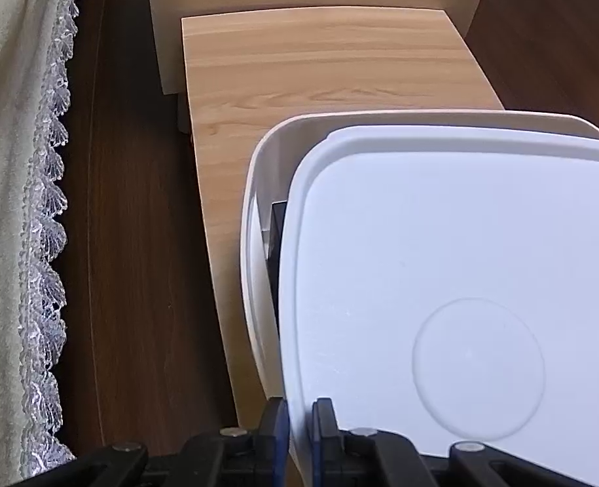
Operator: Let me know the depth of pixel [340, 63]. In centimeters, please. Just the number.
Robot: 46.4
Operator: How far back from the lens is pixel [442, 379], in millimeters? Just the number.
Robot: 167
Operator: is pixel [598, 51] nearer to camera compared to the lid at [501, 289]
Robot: No
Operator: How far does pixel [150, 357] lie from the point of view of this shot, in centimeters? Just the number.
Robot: 52.1
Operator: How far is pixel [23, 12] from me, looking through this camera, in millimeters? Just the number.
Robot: 381
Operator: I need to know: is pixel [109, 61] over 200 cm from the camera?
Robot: No
